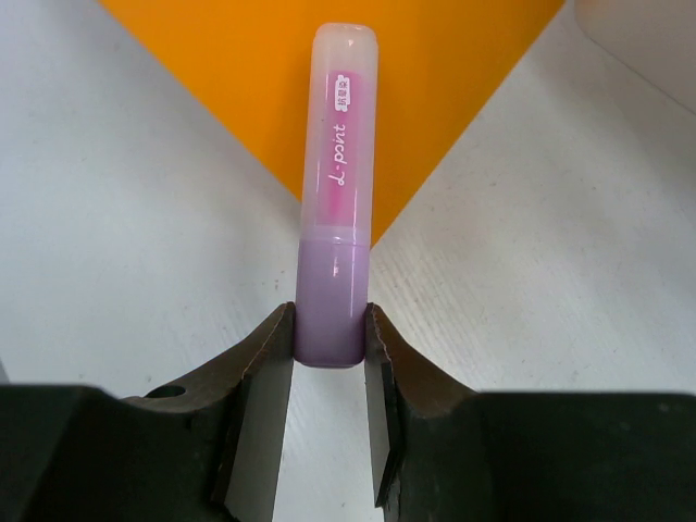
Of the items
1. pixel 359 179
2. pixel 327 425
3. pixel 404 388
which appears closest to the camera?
pixel 404 388

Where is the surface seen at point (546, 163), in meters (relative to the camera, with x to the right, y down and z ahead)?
(0.115, -0.060, 0.246)

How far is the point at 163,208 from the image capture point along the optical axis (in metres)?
0.245

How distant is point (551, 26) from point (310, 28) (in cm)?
16.6

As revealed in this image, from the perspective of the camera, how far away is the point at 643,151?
0.247 metres

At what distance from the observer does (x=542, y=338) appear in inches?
9.30

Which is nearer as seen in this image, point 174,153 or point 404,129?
point 404,129

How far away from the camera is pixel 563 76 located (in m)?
0.251

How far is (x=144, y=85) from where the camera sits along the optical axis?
252mm

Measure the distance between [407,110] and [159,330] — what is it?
178 millimetres

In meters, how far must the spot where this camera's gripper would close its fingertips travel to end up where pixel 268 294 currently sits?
0.098

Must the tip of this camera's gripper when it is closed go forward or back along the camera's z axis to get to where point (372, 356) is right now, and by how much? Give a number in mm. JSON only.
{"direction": "back", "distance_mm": 43}

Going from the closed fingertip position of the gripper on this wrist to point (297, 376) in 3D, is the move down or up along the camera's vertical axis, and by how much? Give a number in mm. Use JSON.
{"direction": "down", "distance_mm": 44}

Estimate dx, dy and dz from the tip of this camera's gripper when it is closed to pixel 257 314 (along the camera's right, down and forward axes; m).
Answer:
(-0.045, 0.010, 0.089)

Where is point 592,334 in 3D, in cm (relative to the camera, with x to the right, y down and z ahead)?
(13.6, 3.7, 23.6)

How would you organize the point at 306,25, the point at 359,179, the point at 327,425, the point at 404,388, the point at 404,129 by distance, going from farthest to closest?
1. the point at 327,425
2. the point at 404,129
3. the point at 306,25
4. the point at 359,179
5. the point at 404,388

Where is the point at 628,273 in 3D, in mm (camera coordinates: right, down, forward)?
(159, 3, 240)

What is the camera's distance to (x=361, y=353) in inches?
5.55

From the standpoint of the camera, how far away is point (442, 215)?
0.799 ft

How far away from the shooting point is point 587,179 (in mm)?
245

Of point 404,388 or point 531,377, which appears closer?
point 404,388

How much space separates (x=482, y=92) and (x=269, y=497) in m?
0.222

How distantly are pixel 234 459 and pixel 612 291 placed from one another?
24.2cm

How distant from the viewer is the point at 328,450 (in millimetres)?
231

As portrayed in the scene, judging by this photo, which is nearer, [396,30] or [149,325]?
[396,30]

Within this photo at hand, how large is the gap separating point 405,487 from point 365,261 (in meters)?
0.088

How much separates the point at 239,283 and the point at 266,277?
1.6cm
